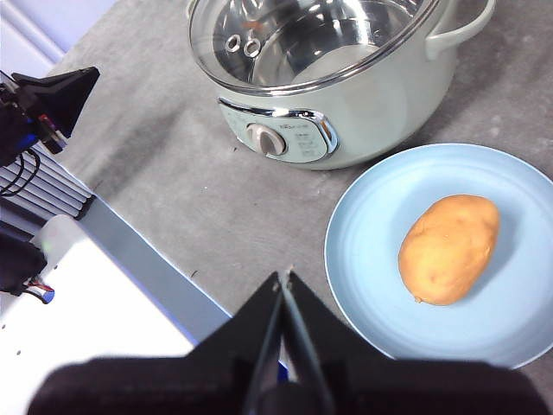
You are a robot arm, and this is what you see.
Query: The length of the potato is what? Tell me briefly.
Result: Around 9 cm, longest side.
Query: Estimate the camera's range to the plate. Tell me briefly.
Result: About 30 cm.
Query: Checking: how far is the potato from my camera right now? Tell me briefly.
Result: 29 cm.
